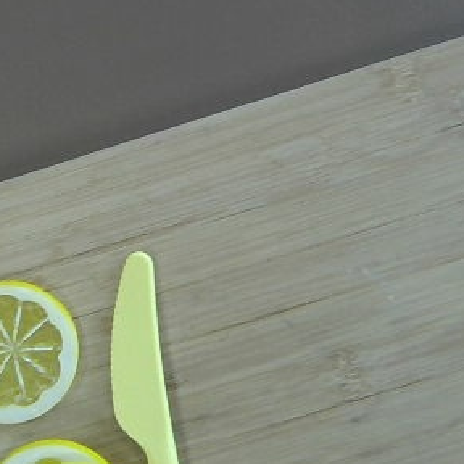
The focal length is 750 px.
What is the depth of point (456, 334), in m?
0.311
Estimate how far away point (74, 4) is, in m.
0.323
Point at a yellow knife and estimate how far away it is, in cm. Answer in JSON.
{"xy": [137, 395], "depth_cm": 30.7}
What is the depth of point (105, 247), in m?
0.310
